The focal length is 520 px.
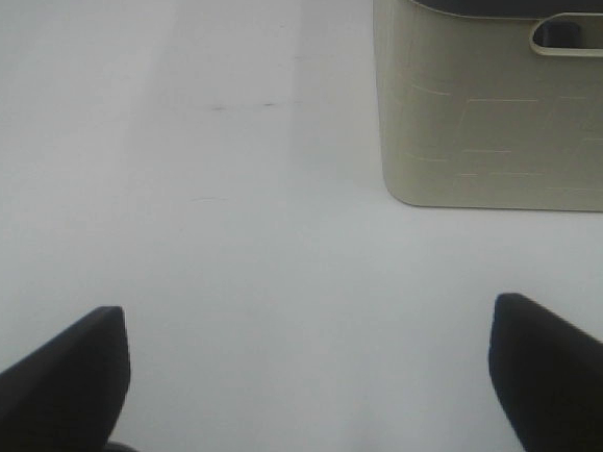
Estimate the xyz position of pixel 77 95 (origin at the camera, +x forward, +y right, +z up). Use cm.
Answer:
(54.3, -23.3, 13.7)

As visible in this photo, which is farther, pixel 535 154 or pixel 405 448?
pixel 535 154

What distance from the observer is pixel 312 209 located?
17.61 inches

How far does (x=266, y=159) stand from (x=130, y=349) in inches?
8.04

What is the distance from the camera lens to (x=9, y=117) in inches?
20.68

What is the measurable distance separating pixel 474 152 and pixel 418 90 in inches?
2.83

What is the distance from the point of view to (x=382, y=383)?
356 millimetres

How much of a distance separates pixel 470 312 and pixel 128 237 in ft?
0.90

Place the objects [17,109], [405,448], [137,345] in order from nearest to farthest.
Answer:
1. [405,448]
2. [137,345]
3. [17,109]

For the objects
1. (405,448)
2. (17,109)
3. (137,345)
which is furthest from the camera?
(17,109)

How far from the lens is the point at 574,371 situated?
0.09 meters

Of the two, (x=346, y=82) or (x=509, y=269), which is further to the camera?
(x=346, y=82)

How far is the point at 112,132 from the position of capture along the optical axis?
20.02 inches

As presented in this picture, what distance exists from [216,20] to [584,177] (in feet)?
1.47

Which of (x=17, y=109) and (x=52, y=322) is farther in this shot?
(x=17, y=109)

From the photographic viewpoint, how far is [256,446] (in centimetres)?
33.5

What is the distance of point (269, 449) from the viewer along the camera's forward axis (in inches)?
13.14

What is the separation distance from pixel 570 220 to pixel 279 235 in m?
0.24

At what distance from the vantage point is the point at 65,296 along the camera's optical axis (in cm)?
40.1

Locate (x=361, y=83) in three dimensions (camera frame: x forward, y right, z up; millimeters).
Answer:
(550, 64, 152)

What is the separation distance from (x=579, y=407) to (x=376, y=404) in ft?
0.90

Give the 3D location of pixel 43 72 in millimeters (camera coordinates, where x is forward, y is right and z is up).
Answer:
(567, -281, 168)

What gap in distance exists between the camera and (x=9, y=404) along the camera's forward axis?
0.08m
